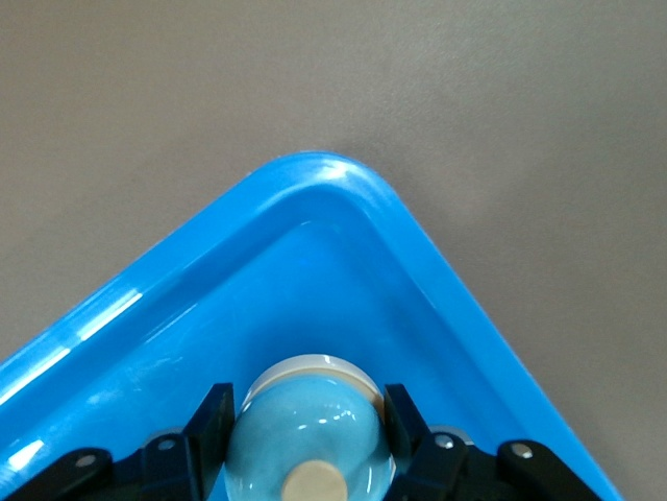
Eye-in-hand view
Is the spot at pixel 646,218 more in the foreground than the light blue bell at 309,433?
no
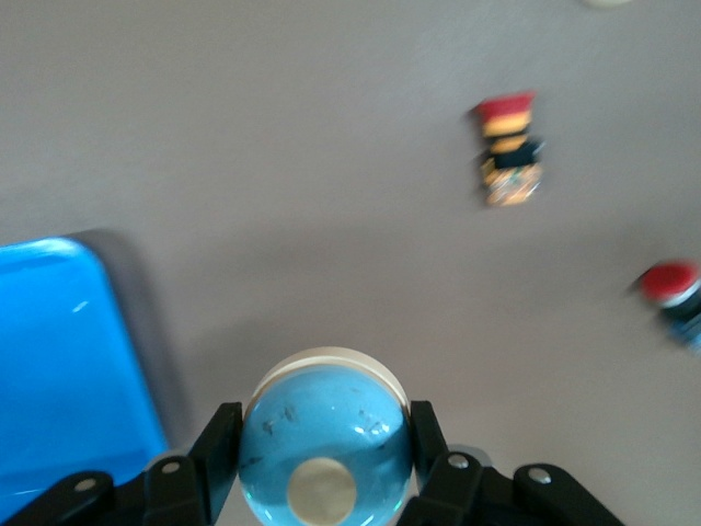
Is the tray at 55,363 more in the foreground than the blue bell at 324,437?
no
